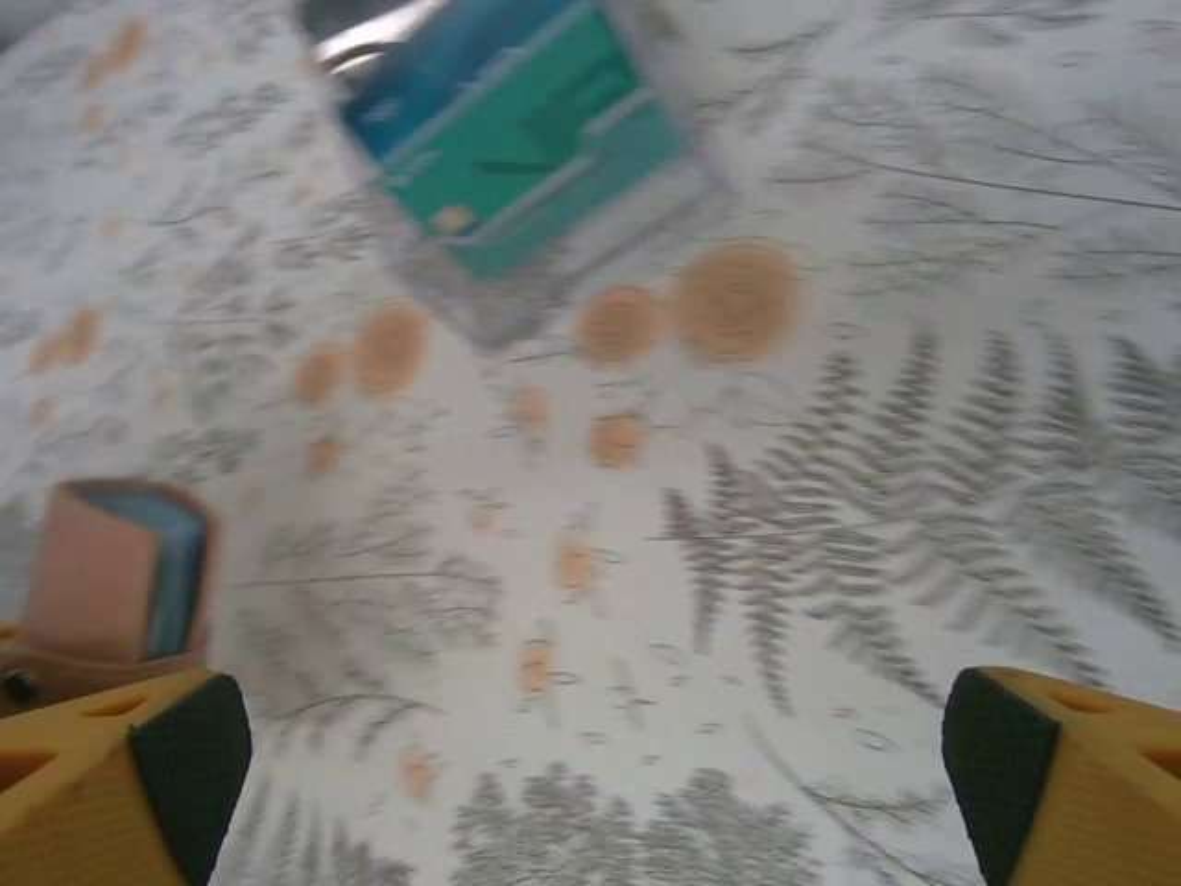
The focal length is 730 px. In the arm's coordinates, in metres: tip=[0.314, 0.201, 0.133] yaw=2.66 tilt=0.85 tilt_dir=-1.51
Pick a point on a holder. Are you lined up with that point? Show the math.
Holder: pixel (102, 573)
Spot straight below the gripper: (825, 660)
Offset right in the image ≈ -0.180 m
Offset up in the image ≈ 0.025 m
Image right, in the arm's axes = (cos(yaw), sin(yaw)) = (cos(2.66), sin(2.66)) = (-0.886, 0.463)
Image up, in the arm's axes = (-sin(yaw), cos(yaw)) = (-0.463, -0.886)
Move = offset right × image right + offset up × image up = -0.180 × (-0.886, 0.463) + 0.025 × (-0.463, -0.886) = (0.148, -0.105) m
Target = tip + move = (0.314, 0.201) + (0.148, -0.105) = (0.462, 0.096) m
Distance to move = √(0.148² + (-0.105)²) = 0.181 m
Lined up (within 0.02 m)? 0.181 ≥ 0.02, so no
